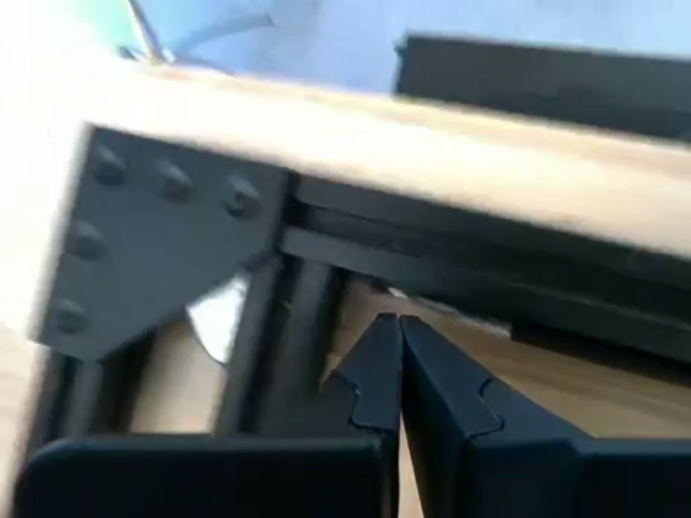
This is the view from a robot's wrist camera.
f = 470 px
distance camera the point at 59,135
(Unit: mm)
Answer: About 153 millimeters
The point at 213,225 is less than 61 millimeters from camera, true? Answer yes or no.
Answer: No
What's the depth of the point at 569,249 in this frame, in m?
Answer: About 0.095 meters
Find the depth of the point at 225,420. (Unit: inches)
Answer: About 4.5 inches
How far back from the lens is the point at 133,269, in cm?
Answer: About 12.1 centimeters
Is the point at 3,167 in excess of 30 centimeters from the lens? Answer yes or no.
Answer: No
